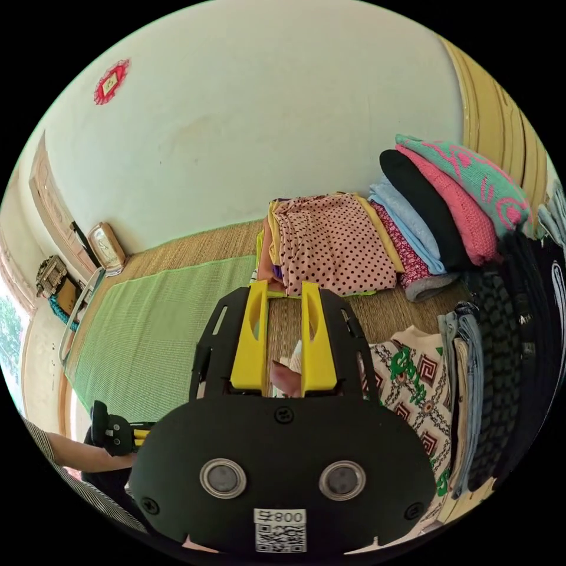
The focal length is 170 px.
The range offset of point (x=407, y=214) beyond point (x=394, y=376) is 5.7 inches.
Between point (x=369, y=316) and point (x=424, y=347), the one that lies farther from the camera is point (x=369, y=316).
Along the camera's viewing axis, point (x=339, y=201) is 17.5 inches out.
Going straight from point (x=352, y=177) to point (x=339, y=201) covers 6.2 inches.
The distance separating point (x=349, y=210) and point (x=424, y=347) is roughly 15.5 inches.
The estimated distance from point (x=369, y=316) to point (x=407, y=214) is 10.7 inches.
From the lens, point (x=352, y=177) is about 19.0 inches away.
